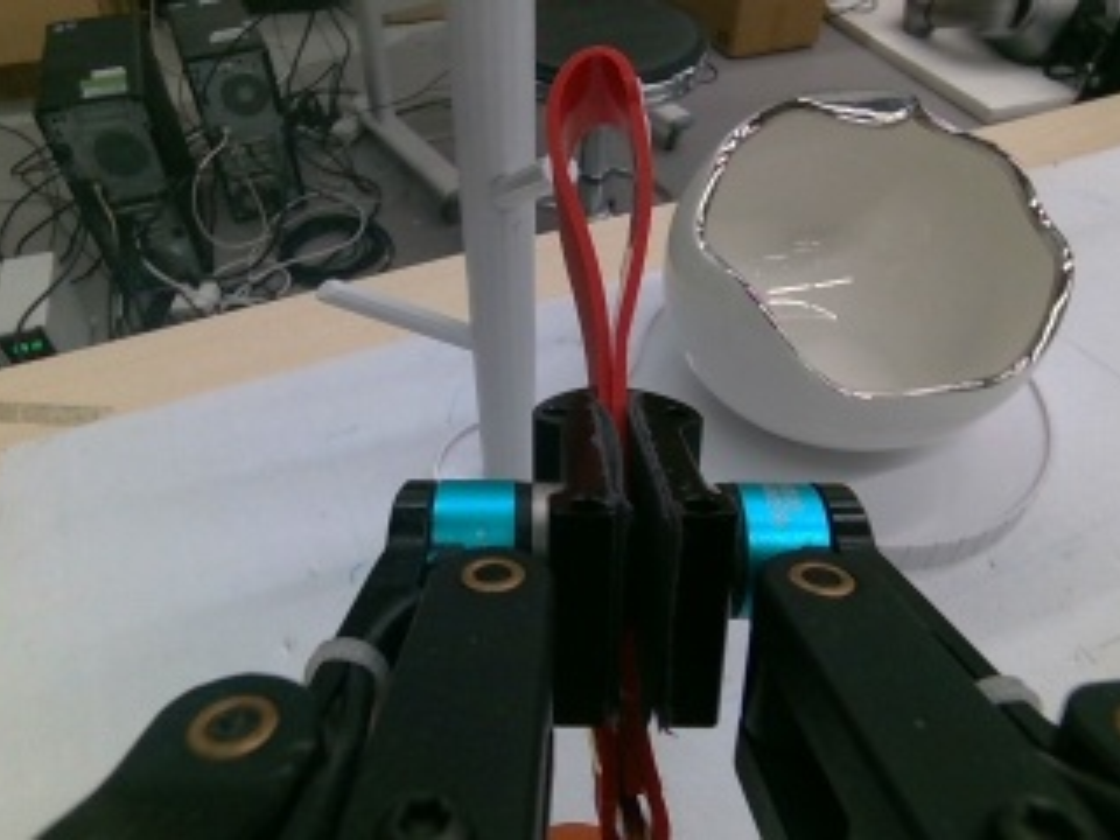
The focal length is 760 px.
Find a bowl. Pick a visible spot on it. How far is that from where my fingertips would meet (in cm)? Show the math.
Where the fingertips would meet: pixel (600, 470), depth ≈ 11.4 cm
Bowl: pixel (866, 271), depth ≈ 31.6 cm
Forward = object depth - fingertip depth = 31.6 - 11.4 = 20.2 cm
Right of the fingertips ≈ 12.8 cm
Down from the fingertips ≈ -7.0 cm
Total distance = √(forward² + right² + down²) = √(20.2² + 12.8² + (-7.0)²) = 24.9 cm
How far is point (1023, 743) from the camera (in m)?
0.052
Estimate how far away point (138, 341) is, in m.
0.392
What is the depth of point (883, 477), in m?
0.284
